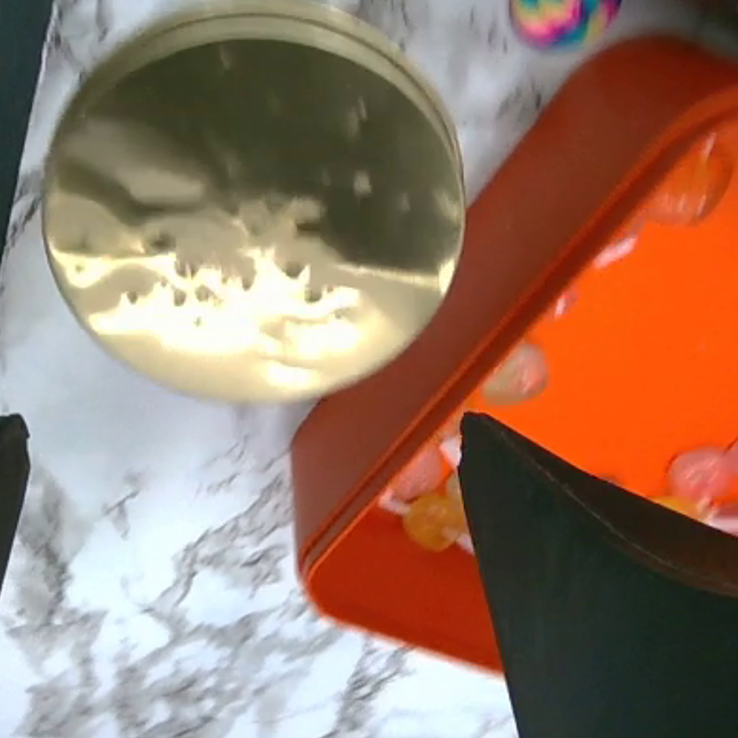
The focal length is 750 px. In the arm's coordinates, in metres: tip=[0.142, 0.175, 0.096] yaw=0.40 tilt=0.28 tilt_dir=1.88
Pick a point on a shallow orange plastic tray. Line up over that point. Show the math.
Shallow orange plastic tray: at (668, 347)
Where the gripper would land: (241, 388)
Error right in the picture ≈ 0.138 m
Error up in the picture ≈ -0.040 m, after correcting for the viewing angle (in raw pixels, the point is above the landing spot)
Picture right, in the arm's axes = (cos(yaw), sin(yaw)) = (cos(0.40), sin(0.40)) = (0.921, 0.389)
Picture up, in the arm's axes = (-sin(yaw), cos(yaw)) = (-0.389, 0.921)
Move = error right · picture right + error up · picture up = 0.138 · (0.921, 0.389) + (-0.040) · (-0.389, 0.921) = (0.143, 0.017) m
Goal = tip + move = (0.142, 0.175) + (0.143, 0.017) = (0.285, 0.192) m
Distance to move = √(0.143² + 0.017²) = 0.144 m
Lined up to begin with (within 0.02 m)? 0.144 ≥ 0.02, so no
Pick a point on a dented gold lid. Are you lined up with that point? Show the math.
Dented gold lid: at (256, 186)
Where the gripper would land: (241, 388)
Error right in the picture ≈ 0.005 m
Error up in the picture ≈ 0.046 m
Picture right, in the arm's axes = (cos(yaw), sin(yaw)) = (cos(0.40), sin(0.40)) = (0.921, 0.389)
Picture up, in the arm's axes = (-sin(yaw), cos(yaw)) = (-0.389, 0.921)
Move = error right · picture right + error up · picture up = 0.005 · (0.921, 0.389) + 0.046 · (-0.389, 0.921) = (-0.013, 0.044) m
Goal = tip + move = (0.142, 0.175) + (-0.013, 0.044) = (0.129, 0.219) m
Distance to move = √((-0.013)² + 0.044²) = 0.046 m
Lined up (within 0.02 m)? 0.046 ≥ 0.02, so no
